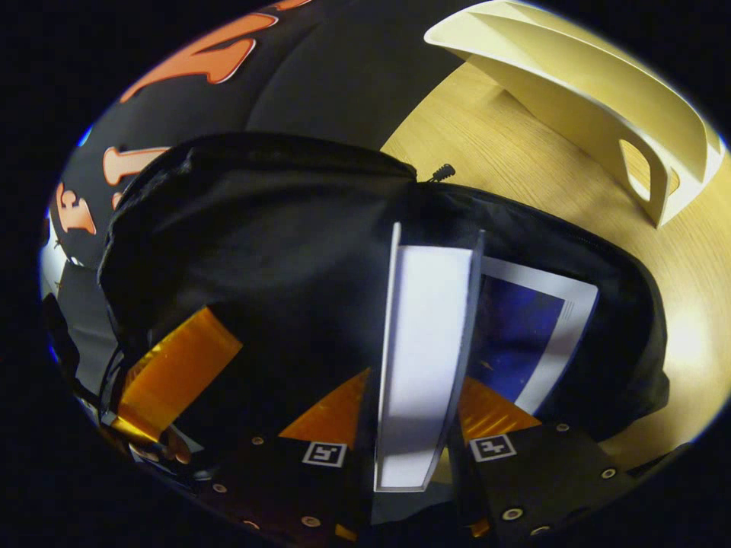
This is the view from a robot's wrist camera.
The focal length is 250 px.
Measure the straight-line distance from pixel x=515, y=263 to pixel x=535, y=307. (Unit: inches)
around 2.0 inches
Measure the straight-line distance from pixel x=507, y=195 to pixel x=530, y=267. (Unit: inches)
around 4.6 inches
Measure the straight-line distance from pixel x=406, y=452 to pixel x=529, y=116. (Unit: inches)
around 15.6 inches
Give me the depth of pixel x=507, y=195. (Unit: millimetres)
around 241 millimetres
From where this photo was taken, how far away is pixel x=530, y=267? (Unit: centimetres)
around 18.4 centimetres
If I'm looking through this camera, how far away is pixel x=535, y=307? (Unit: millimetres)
around 177 millimetres
